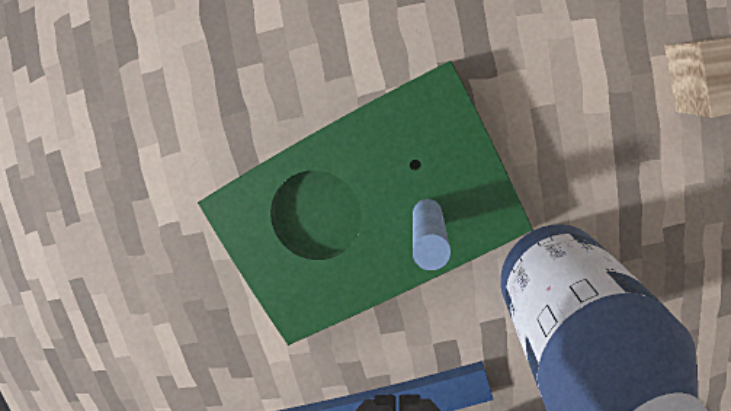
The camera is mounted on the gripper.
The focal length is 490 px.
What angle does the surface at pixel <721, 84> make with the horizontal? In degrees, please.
0
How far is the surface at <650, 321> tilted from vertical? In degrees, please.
26
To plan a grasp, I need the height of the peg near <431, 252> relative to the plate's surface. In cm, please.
4.7
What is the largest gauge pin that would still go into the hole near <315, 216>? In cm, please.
3.8
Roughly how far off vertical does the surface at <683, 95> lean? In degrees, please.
0
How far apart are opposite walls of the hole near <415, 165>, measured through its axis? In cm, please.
0.5
